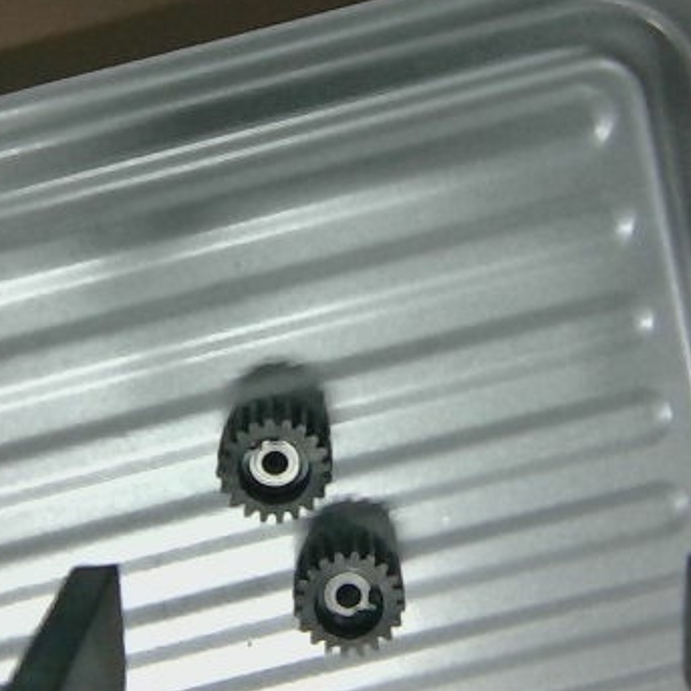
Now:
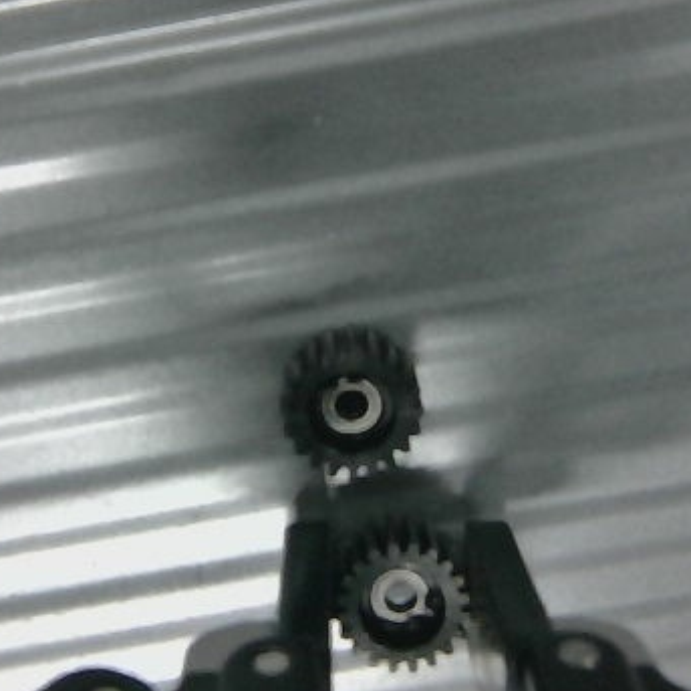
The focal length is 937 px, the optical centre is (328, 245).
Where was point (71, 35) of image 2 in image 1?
[25, 180]
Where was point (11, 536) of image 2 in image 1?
[5, 590]
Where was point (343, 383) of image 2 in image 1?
[266, 445]
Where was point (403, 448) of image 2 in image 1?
[320, 495]
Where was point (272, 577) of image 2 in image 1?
[225, 607]
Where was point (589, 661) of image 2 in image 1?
on the gripper
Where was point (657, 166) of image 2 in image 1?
[510, 248]
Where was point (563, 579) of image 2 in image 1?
[467, 590]
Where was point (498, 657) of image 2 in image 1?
on the gripper
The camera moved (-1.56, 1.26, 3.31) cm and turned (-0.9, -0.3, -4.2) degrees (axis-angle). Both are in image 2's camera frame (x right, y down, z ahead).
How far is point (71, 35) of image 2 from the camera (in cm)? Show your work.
Match in image 1: (25, 180)
Lens distortion: small
With the camera's turn undone = (25, 180) rotated by (0.9, 0.3, 4.2) degrees = (36, 143)
Parallax in y = 143 - 35 = 108 px
Pixels from centre = 143 - 245 = -102 px
Depth = (focal length · move down - pixels from centre · move ahead) / parallax = (937 · 1.26 - (-102) · 3.31) / 108 = (1180.62 - (-337.62)) / 108 = 1518.24 / 108 = 14.1 cm
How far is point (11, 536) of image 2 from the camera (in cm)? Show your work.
Match in image 1: (5, 590)
Lens distortion: small
With the camera's turn undone = (5, 590) rotated by (0.9, 0.3, 4.2) degrees = (-11, 549)
Parallax in x = -11 - 11 = -22 px
Pixels from centre = -11 - 328 = -339 px
Depth = (focal length · move right - pixels from centre · move ahead) / parallax = (937 · (-1.56) - (-339) · 3.31) / (-22) = (-1461.72 - (-1122.09)) / (-22) = -339.63 / (-22) = 15.4 cm
